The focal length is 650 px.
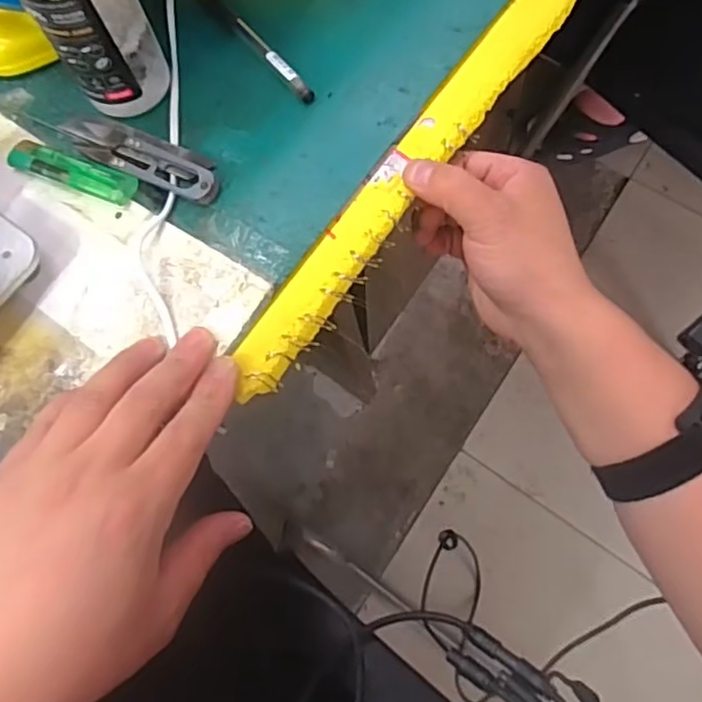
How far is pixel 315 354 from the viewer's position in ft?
3.582

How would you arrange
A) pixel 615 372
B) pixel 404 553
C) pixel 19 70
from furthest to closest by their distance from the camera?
pixel 404 553 > pixel 19 70 > pixel 615 372

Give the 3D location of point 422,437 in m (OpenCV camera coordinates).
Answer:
(0.114, 0.130, 1.052)

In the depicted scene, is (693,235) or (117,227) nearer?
(117,227)

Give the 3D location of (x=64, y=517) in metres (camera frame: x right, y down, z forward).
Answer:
(-0.109, 0.062, 0.261)

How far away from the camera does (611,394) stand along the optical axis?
350 mm

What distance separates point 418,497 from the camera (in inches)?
40.65

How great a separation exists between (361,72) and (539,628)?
0.851 meters

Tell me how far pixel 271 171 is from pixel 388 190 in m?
0.067

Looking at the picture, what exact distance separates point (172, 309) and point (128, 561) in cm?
12.6

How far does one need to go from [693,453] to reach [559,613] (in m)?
0.715

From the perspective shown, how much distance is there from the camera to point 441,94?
0.364 metres

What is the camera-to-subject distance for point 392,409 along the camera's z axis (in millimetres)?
1065

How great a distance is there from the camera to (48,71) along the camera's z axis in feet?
1.317

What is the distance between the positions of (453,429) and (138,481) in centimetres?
82.4

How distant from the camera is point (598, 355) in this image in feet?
1.134

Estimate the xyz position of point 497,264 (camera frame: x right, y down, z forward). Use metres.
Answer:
(0.077, -0.047, 0.339)

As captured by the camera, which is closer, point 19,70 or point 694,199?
point 19,70

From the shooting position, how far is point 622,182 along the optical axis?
45.57 inches

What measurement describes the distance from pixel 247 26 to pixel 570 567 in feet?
2.824

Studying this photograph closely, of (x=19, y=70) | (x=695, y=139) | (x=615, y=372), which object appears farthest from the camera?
(x=695, y=139)

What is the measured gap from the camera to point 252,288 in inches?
13.25

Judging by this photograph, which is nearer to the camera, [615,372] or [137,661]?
[137,661]
